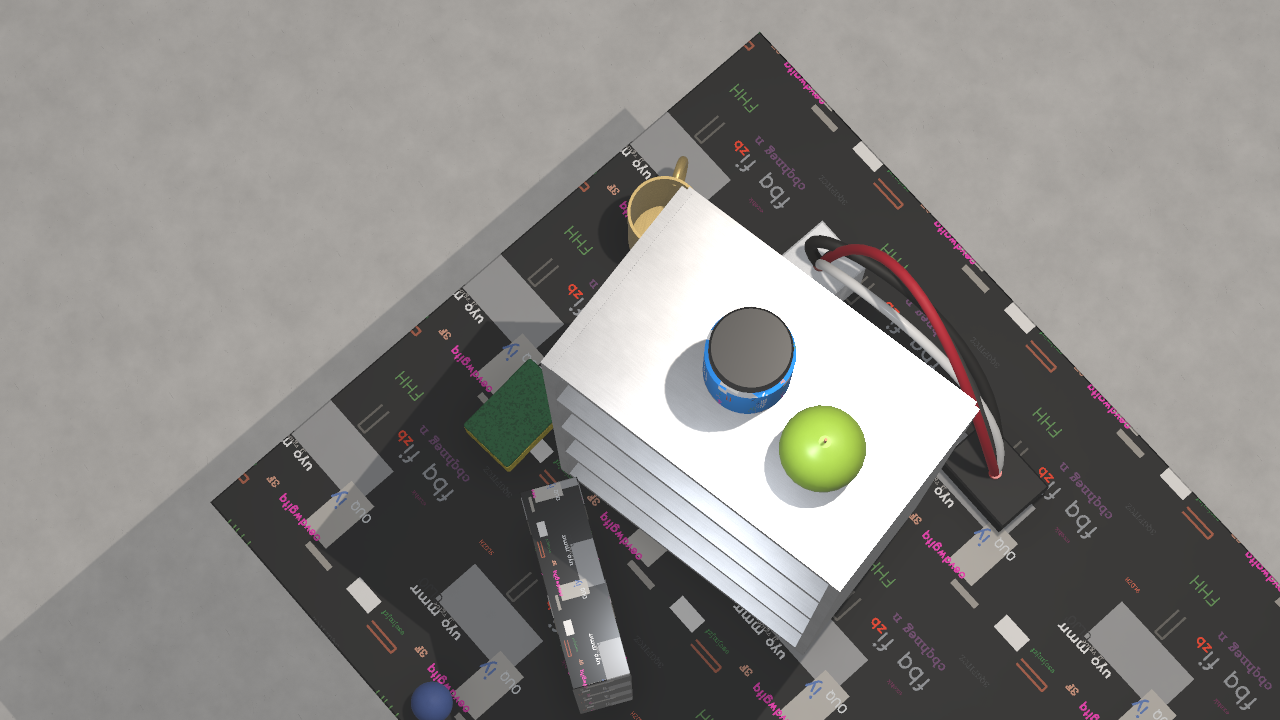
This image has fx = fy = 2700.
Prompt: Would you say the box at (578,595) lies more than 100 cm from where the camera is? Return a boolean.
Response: true

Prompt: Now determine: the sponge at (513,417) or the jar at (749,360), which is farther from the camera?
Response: the sponge

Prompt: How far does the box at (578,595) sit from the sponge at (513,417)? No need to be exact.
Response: about 35 cm

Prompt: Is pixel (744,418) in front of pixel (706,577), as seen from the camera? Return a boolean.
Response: true

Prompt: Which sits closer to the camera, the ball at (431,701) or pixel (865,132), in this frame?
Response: the ball at (431,701)

